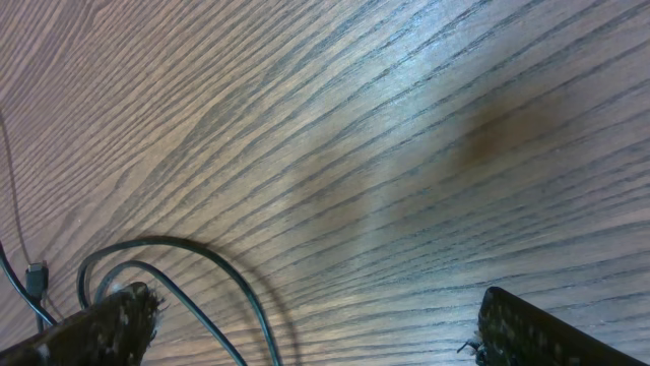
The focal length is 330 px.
3D distance between the surface at <335, 260> and the surface at <583, 222> (centimetres) = 11
distance the surface at <625, 28> to the surface at <352, 272> (centimetres) = 14
farthest of the surface at <583, 222> and the surface at <397, 266> = surface at <397, 266>
